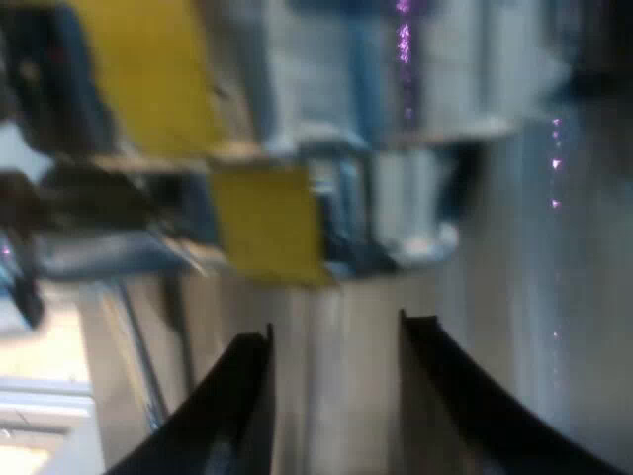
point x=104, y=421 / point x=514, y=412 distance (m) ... 0.17
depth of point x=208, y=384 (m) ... 0.09
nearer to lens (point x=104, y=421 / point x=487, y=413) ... point x=487, y=413
